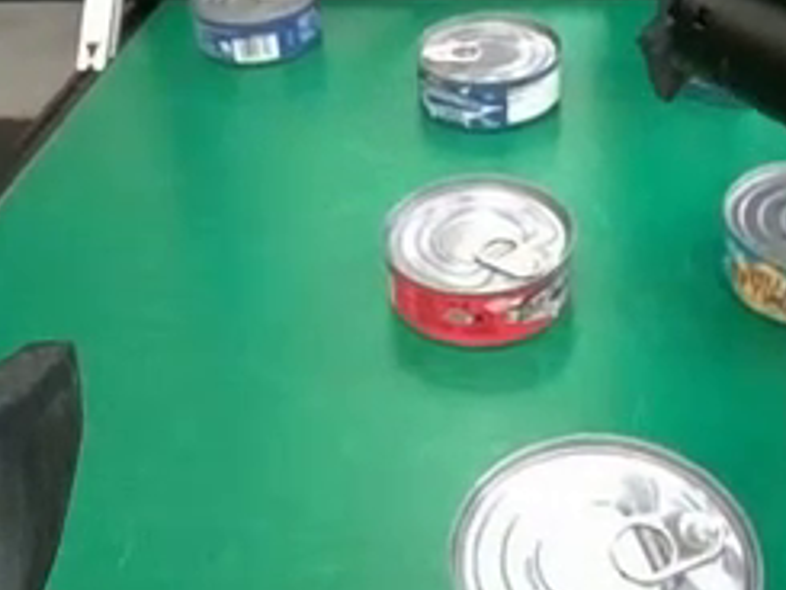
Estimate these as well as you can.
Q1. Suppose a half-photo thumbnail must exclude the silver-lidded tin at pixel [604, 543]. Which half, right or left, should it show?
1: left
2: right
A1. 1

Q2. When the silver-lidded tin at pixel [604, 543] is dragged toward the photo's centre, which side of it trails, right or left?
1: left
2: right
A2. 2

